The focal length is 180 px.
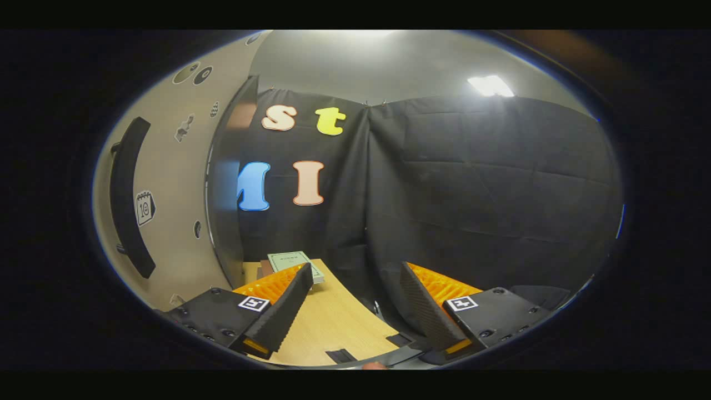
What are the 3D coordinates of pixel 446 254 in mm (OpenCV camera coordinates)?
(427, 185, 707)

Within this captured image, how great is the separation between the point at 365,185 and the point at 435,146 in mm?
441

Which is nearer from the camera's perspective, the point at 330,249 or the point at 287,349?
the point at 287,349

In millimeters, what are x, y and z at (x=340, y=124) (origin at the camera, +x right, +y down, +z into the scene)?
(-52, -593, 903)

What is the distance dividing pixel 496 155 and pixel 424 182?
1.213 ft

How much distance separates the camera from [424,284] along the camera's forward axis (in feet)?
0.36

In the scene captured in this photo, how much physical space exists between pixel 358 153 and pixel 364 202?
1.012 ft

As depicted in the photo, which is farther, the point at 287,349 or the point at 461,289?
the point at 287,349

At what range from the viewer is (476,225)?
0.62 metres

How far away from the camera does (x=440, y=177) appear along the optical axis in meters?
0.70

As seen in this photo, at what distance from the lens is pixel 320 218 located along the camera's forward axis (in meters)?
0.95

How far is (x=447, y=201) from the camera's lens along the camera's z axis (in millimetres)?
694

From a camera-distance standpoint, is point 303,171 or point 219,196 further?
point 303,171

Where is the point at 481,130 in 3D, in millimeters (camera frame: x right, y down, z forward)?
(566, -423, 542)

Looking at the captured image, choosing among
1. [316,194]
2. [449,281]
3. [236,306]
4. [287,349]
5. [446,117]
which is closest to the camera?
[236,306]

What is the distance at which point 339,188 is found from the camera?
0.95 metres

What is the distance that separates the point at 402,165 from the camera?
82.3 centimetres

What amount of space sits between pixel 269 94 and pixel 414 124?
2.546ft

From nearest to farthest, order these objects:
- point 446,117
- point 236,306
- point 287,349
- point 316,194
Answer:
point 236,306 → point 287,349 → point 446,117 → point 316,194

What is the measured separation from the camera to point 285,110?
0.75 meters

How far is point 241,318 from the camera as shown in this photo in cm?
6.3

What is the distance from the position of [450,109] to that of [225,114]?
0.88 m

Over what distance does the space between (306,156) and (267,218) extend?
0.41 meters
